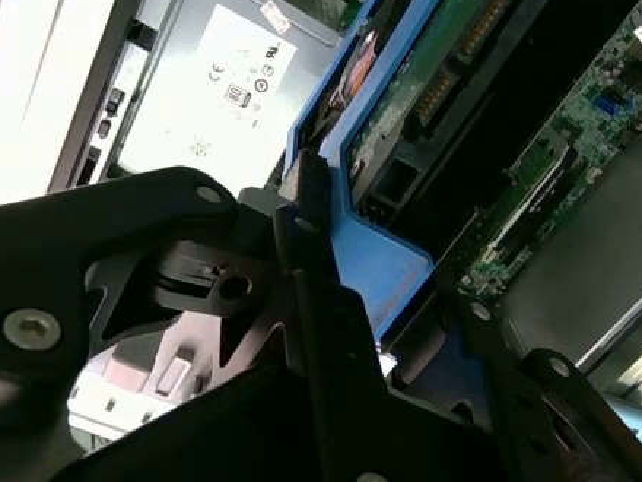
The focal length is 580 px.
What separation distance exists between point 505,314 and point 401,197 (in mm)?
396

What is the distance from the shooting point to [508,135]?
130mm

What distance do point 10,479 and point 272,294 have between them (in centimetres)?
4.9

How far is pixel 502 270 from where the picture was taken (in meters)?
0.51

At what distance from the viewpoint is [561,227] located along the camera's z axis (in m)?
0.49

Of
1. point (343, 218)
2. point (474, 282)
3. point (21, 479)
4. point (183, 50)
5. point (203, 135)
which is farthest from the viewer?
point (474, 282)

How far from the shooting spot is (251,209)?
117 millimetres

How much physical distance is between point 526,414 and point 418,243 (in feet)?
0.18

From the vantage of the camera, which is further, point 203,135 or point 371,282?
point 203,135

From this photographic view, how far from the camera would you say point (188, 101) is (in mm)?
294

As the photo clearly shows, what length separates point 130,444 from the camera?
0.210ft

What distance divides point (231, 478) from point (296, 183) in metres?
0.09

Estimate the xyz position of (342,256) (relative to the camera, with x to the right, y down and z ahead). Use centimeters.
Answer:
(0.5, 0.3, 12.6)

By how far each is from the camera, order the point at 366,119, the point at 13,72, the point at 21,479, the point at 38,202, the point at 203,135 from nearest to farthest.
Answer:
1. the point at 21,479
2. the point at 38,202
3. the point at 366,119
4. the point at 203,135
5. the point at 13,72

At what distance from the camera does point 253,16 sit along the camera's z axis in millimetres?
276

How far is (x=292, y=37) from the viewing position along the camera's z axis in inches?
11.06

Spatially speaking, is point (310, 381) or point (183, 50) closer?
point (310, 381)

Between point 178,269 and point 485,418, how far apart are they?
2.28 inches

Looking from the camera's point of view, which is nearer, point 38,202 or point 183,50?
point 38,202

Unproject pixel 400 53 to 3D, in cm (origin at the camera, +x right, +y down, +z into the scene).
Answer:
(2.0, -4.8, 14.9)

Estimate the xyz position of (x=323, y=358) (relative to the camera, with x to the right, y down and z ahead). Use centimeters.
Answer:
(0.0, 1.6, 7.9)

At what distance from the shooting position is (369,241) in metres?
0.13

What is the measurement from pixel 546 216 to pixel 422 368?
15.60 inches
